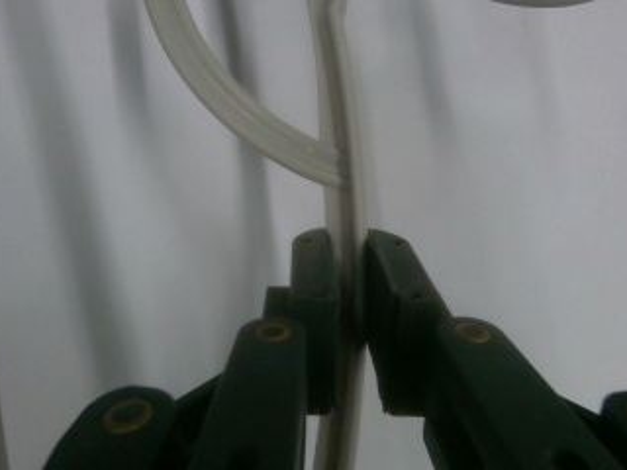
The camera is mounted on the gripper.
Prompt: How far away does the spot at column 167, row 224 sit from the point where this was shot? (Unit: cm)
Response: Roughly 13 centimeters.

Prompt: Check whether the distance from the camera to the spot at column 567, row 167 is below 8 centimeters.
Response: No.

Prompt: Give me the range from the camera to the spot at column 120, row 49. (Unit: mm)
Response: 135 millimeters.

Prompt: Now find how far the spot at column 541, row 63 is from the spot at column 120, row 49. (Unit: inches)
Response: roughly 7 inches

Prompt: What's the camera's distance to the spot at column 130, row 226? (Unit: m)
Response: Roughly 0.13 meters from the viewpoint.

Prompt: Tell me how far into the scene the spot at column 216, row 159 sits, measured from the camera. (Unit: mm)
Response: The spot at column 216, row 159 sits about 140 millimeters away.

